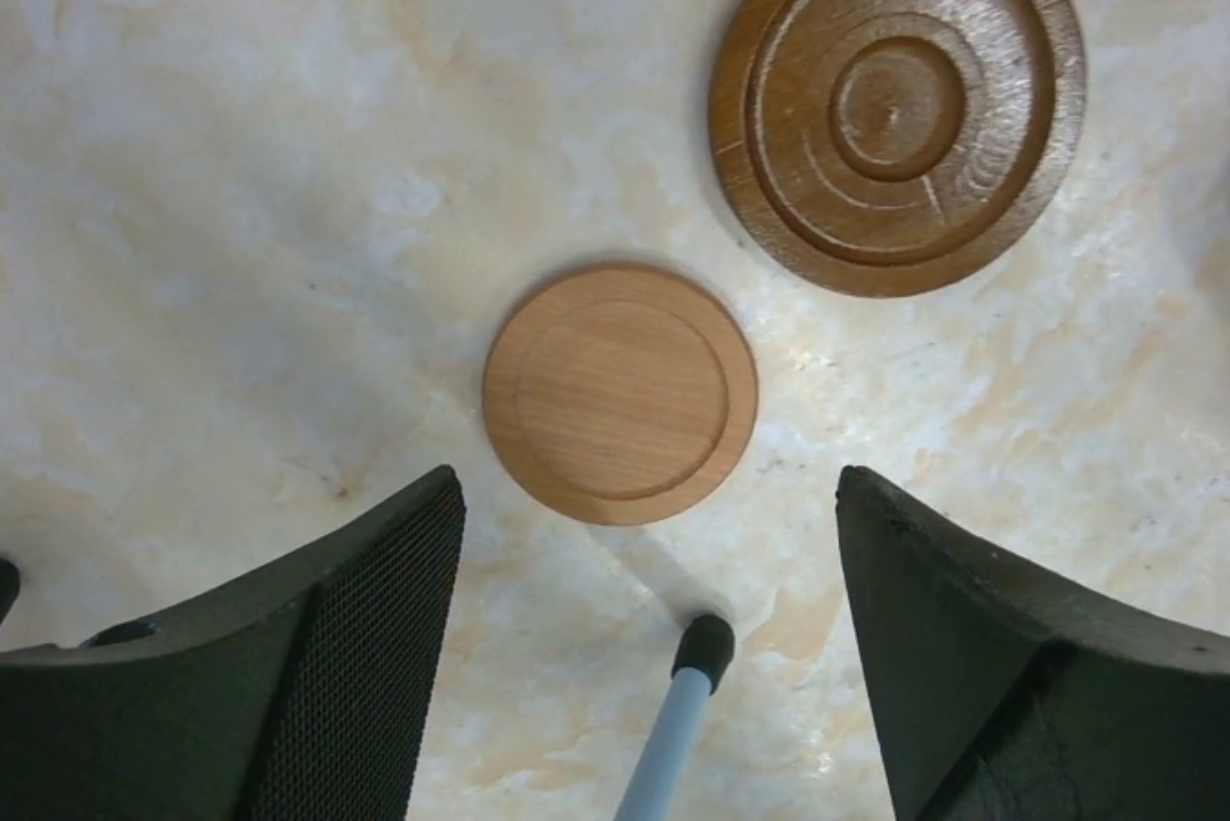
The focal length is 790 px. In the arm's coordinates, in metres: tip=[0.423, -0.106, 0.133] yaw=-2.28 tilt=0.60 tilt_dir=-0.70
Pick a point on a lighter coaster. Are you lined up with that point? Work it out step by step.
Lighter coaster: pixel (620, 394)
Spot straight below the gripper: (649, 357)
Offset right in the image: about -0.010 m
Offset up in the image: about -0.013 m
Image right, in the arm's axes = (cos(yaw), sin(yaw)) = (cos(-2.28), sin(-2.28)) = (-0.651, -0.759)
Image up, in the arm's axes = (-sin(yaw), cos(yaw)) = (0.759, -0.651)
Move = offset right * image right + offset up * image up = -0.010 * (-0.651, -0.759) + (-0.013) * (0.759, -0.651) = (-0.003, 0.016) m
Goal = tip + move = (0.423, -0.106) + (-0.003, 0.016) = (0.420, -0.090) m
Distance to move = sqrt((-0.003)^2 + 0.016^2) = 0.016 m
Lined up (within 0.02 m)? 0.016 < 0.02, so yes
